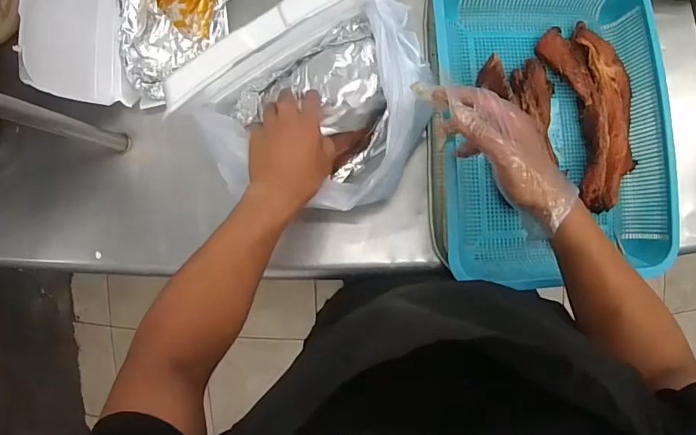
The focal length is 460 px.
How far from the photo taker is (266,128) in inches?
20.77

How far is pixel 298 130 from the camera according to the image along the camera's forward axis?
1.702 ft

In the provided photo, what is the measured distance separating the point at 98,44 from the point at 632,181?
828 mm

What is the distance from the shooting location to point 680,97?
0.588m

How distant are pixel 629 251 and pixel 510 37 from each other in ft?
1.121

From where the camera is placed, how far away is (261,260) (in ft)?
1.480

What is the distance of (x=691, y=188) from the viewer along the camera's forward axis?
22.59 inches

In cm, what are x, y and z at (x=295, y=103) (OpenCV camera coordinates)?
(-6.3, -13.6, 54.1)

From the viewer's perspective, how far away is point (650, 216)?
20.45 inches

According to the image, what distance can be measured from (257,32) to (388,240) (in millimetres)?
333

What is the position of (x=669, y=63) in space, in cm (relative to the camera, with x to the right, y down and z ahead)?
(52.3, -24.3, 58.9)

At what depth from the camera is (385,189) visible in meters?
0.561

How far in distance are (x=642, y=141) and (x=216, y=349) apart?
0.581m

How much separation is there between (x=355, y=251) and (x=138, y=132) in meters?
0.380

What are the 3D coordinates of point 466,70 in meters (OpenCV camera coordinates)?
(0.164, -0.203, 0.605)

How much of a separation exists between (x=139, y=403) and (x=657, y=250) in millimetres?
592

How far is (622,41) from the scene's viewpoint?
1.756ft

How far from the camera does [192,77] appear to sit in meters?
0.433
